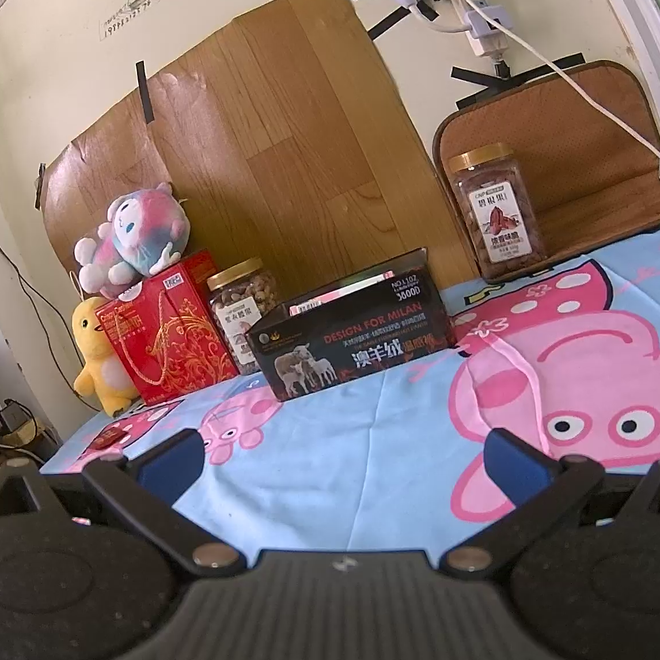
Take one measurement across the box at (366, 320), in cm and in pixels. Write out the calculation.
True size ≈ 19.6 cm
Opposite edges: (257, 359), (438, 296)
Size in the image = sqrt((438 - 257)^2 + (359 - 296)^2) = 192 px
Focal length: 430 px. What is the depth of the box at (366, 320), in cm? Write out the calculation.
Distance = focal length * true size / size in the image = 430 * 19.6 / 192 = 43.9 cm
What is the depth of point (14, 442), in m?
0.694
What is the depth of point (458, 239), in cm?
64.1
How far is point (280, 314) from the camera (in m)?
0.510
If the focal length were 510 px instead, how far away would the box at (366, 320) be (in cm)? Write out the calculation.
Distance = focal length * true size / size in the image = 510 * 19.6 / 192 = 52.1 cm
